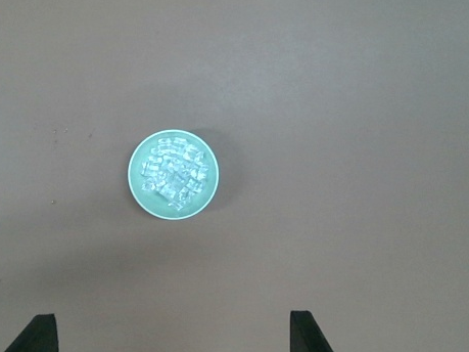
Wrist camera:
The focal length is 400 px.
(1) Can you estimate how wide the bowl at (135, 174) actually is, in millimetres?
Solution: Somewhere near 138 mm.
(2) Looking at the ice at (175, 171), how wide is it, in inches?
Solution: Best guess: 3.8 in.
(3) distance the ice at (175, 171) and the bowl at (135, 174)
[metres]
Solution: It comes to 0.061 m.
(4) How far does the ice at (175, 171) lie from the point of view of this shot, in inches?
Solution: Depth: 24.1 in.
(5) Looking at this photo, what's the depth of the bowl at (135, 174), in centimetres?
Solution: The camera is 60.8 cm from the bowl at (135, 174).
